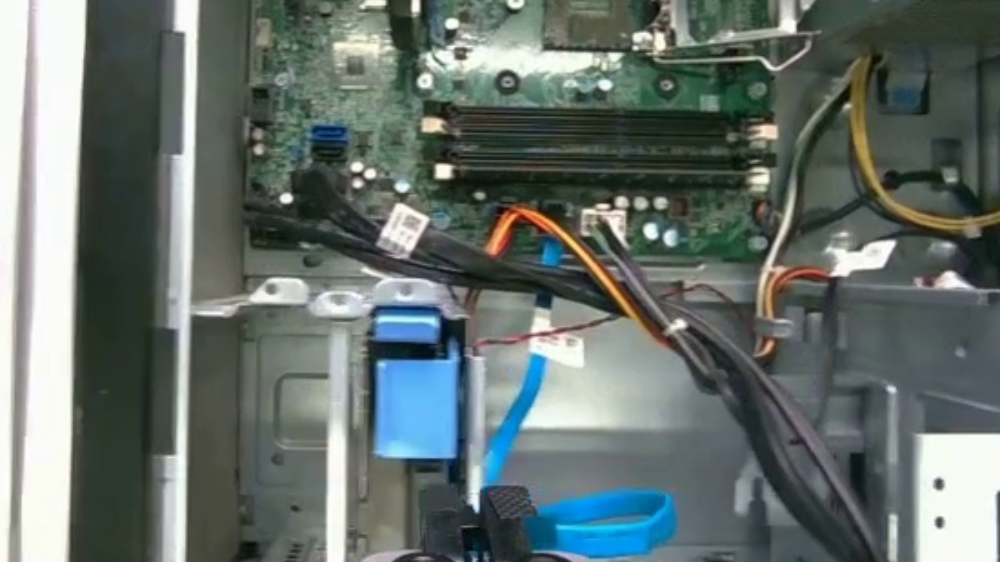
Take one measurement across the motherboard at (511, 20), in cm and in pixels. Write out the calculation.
Real size ≈ 23.9 cm
Edges: (254, 11), (781, 31)
Size in the image = √((781 − 254)² + (31 − 11)²) = 527 px
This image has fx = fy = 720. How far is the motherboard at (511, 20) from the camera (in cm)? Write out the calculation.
Depth = focal length × real size / size in the image = 720 × 23.9 / 527 = 32.7 cm
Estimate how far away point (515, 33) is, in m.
0.339
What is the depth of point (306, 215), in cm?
30.0
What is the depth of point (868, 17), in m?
0.280
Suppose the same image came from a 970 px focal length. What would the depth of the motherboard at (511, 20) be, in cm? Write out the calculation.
Depth = focal length × real size / size in the image = 970 × 23.9 / 527 = 44.0 cm
